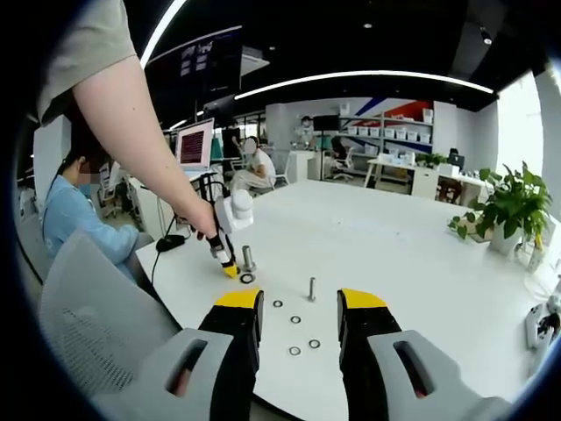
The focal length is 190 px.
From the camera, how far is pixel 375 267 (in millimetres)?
423

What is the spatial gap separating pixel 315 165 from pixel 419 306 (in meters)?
4.06

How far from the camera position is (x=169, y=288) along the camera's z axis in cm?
33.3

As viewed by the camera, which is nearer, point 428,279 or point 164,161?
point 164,161

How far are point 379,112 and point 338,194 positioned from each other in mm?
5035

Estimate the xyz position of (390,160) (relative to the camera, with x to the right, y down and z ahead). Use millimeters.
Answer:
(1662, -832, 2852)

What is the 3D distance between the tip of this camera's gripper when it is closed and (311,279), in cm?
20.9

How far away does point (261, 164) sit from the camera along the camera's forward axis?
2356 mm

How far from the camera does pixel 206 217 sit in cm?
30.3

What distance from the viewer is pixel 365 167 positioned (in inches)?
198.34

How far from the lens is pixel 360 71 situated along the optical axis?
3131 millimetres

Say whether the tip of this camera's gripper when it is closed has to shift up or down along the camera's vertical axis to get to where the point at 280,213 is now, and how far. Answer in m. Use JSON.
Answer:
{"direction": "up", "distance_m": 0.036}

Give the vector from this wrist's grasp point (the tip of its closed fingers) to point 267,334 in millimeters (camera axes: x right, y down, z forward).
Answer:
(-58, 159, 133)

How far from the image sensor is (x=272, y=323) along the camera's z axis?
0.938ft

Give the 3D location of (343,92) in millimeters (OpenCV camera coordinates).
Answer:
(1519, -3664, 4882)

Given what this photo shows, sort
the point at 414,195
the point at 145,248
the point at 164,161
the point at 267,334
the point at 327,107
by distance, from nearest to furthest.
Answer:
the point at 164,161 < the point at 267,334 < the point at 145,248 < the point at 414,195 < the point at 327,107

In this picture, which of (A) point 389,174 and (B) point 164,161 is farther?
(A) point 389,174

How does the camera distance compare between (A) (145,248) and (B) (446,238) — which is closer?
(A) (145,248)

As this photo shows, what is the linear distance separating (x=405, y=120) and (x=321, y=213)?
16.618ft

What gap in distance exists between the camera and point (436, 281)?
339 mm

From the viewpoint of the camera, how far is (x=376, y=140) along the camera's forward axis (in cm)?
474.2

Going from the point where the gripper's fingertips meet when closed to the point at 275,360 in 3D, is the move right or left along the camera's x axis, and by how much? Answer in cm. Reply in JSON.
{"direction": "left", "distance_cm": 4.1}

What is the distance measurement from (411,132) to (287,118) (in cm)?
406.7

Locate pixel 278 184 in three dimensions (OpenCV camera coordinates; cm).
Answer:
(-24.5, -35.6, 272.0)

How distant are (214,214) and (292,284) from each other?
22.2cm

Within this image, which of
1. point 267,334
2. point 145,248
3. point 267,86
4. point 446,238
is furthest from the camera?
point 267,86

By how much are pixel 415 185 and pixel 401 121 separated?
2.90 metres
